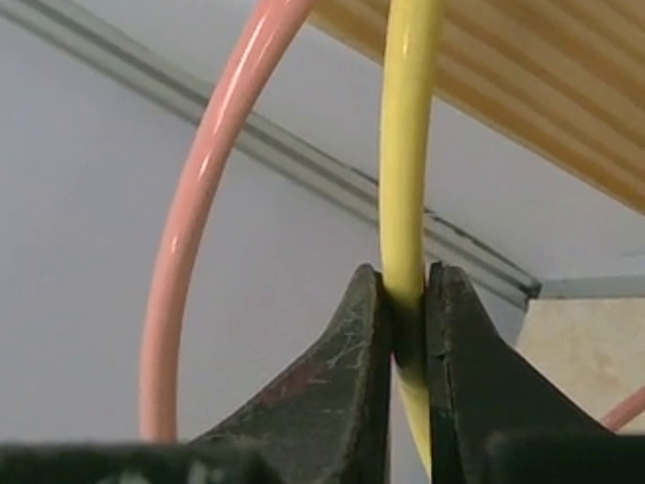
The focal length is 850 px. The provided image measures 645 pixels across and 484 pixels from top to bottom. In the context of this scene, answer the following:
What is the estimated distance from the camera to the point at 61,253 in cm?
73.3

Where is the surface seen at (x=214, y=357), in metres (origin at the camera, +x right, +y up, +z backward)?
(-0.091, -0.099, -0.781)

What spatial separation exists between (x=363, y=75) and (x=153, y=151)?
227 millimetres

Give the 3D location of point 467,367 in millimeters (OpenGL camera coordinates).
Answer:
(16, -14, -94)

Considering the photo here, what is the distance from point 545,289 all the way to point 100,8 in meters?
0.50

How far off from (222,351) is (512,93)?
25.03 inches

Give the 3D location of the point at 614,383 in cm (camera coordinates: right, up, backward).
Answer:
(24.9, -12.0, -70.6)

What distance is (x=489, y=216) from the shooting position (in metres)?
0.79

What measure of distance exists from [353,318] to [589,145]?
91 millimetres

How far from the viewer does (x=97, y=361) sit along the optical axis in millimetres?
738

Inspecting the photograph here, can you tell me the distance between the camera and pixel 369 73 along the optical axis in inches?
24.85

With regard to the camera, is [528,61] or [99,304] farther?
[99,304]

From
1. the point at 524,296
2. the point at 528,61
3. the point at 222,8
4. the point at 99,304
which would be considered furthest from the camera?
the point at 524,296

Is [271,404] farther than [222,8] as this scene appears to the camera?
No

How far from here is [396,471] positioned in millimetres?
63

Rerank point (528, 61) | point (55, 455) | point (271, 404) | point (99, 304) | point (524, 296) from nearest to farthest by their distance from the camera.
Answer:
point (55, 455) → point (271, 404) → point (528, 61) → point (99, 304) → point (524, 296)

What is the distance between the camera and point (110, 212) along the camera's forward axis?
0.75 meters

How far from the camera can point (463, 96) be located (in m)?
0.17

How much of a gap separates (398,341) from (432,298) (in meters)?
0.02

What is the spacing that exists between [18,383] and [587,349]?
0.47 metres

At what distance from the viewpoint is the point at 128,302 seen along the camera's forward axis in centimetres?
75.2

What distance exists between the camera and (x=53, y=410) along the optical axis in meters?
0.72

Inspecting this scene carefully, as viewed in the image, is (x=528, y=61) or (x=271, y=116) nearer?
(x=528, y=61)
